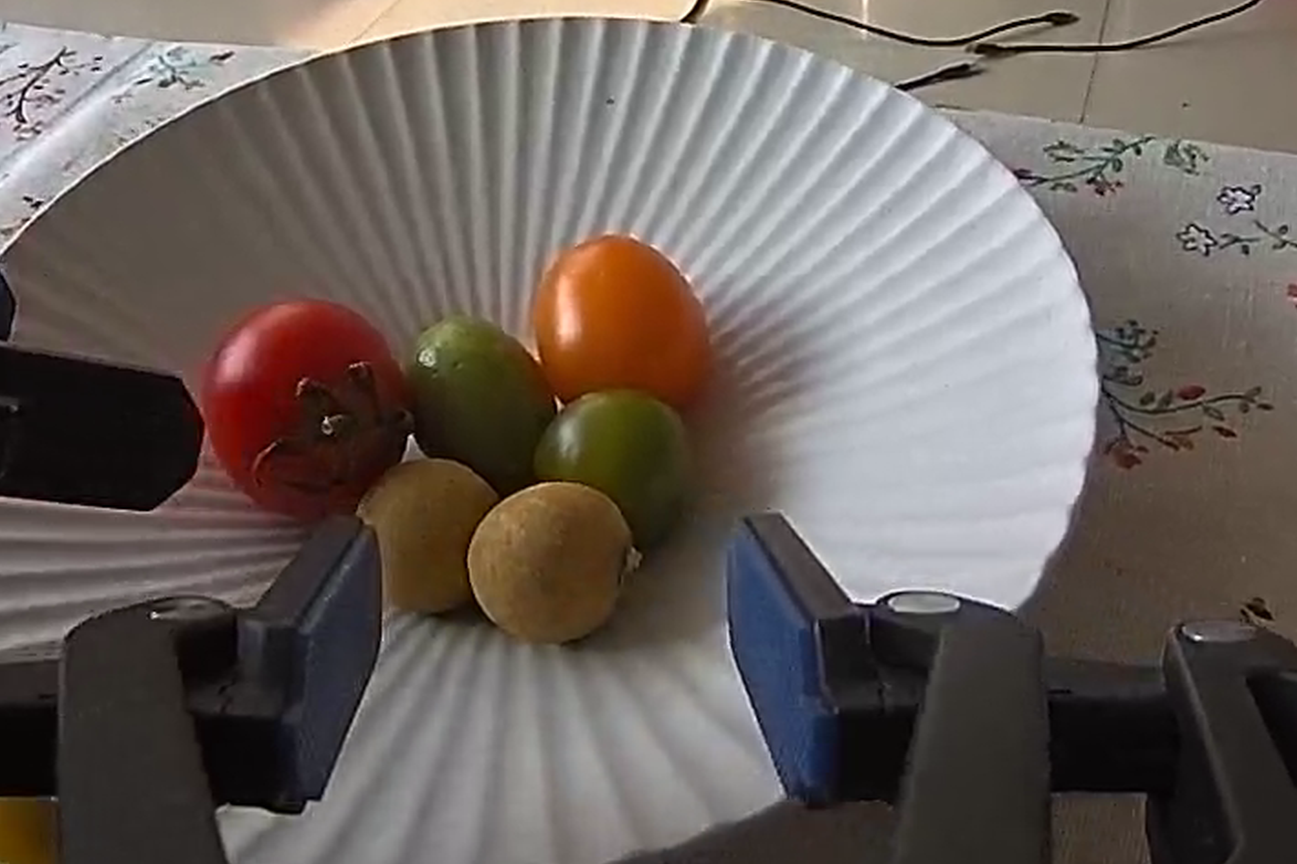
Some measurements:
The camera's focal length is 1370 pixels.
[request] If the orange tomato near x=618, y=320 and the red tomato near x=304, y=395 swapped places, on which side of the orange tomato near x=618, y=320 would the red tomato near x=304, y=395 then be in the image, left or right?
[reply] right
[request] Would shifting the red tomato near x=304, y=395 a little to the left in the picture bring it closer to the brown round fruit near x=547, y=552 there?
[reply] no
